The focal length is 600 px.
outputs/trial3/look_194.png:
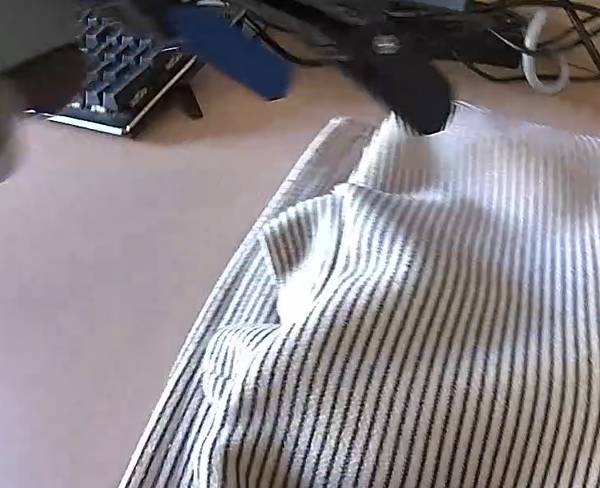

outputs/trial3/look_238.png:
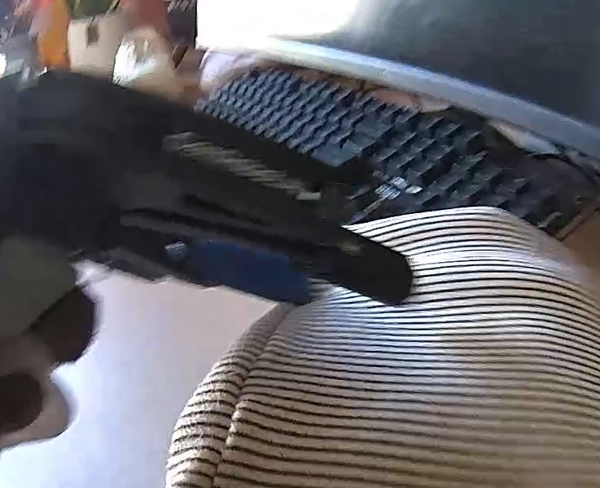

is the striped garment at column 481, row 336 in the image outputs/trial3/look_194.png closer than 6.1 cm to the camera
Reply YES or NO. NO
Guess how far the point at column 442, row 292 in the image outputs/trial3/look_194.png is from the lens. Depth: 16 cm.
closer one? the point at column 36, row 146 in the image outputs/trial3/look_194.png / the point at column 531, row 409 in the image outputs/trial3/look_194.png The point at column 531, row 409 in the image outputs/trial3/look_194.png, I think.
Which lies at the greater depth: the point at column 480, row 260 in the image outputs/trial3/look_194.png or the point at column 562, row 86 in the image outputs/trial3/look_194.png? the point at column 562, row 86 in the image outputs/trial3/look_194.png
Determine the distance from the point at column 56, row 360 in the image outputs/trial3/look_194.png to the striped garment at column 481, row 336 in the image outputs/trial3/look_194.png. Roughly 17 cm.
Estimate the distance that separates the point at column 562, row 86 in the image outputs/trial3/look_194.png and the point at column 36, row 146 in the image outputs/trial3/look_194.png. 37 cm
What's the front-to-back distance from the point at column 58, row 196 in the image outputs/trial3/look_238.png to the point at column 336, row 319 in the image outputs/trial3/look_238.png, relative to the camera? Depth difference is 7 cm.
